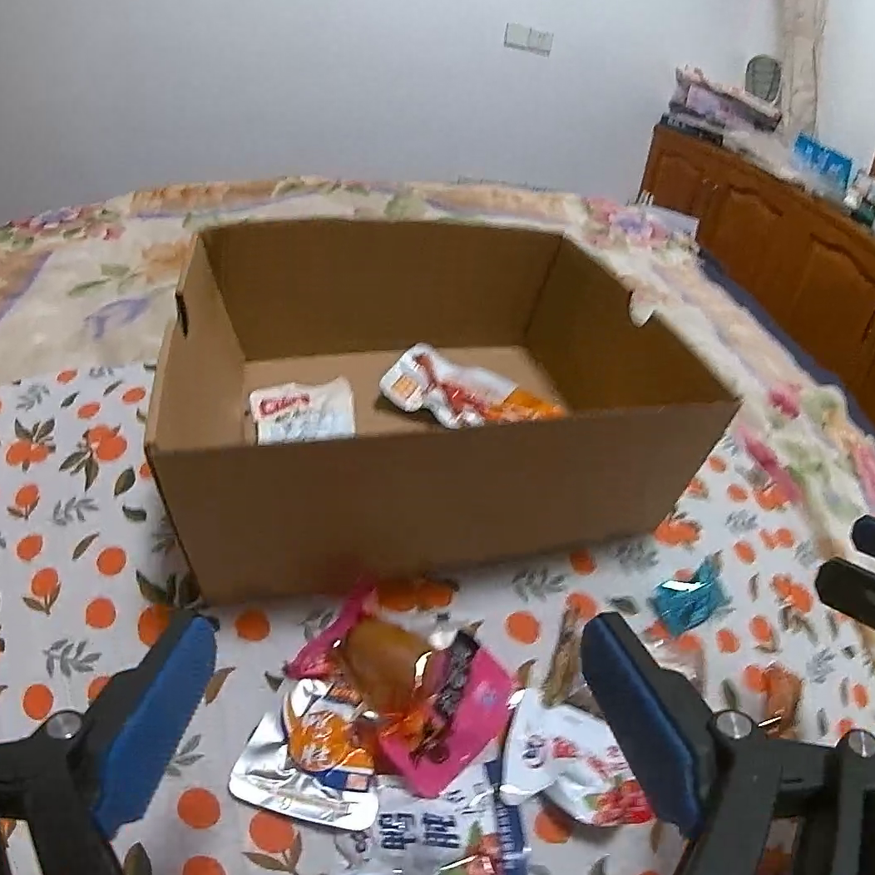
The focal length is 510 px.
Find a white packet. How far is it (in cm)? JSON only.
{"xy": [306, 417], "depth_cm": 35.9}
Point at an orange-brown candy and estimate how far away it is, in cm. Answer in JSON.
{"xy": [389, 659], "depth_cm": 22.1}
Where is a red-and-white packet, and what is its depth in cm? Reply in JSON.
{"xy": [464, 393], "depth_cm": 38.6}
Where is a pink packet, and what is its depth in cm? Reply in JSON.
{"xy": [464, 718], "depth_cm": 22.1}
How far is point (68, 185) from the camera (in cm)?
122.7
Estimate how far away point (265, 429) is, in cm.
35.3
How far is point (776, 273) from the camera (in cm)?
112.8
